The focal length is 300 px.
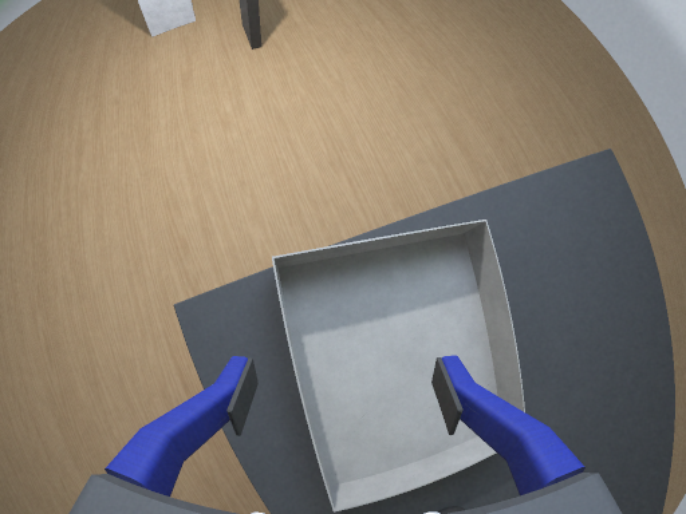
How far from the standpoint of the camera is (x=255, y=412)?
33.2 cm

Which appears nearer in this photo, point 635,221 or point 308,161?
point 635,221

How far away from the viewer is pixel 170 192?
3.486ft

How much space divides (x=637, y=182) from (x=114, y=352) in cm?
353.3

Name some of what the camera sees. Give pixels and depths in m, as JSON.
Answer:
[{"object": "bin", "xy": [390, 351], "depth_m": 0.369}]

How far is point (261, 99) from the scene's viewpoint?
1205 mm

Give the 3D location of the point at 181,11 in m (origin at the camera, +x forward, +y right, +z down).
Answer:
(1.162, -0.945, -1.439)

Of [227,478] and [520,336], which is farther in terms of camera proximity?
[227,478]

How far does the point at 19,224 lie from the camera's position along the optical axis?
903 millimetres

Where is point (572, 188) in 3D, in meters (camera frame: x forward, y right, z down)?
(0.488, 0.478, -0.144)

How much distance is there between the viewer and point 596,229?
47.9cm

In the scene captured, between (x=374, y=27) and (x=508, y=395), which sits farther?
(x=374, y=27)

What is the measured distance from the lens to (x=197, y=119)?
114.4cm

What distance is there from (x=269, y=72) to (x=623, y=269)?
5.123ft

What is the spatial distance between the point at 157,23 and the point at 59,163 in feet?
3.221

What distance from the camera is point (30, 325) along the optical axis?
829 mm

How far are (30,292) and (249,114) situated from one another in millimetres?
1368

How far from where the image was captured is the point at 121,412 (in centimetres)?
85.0
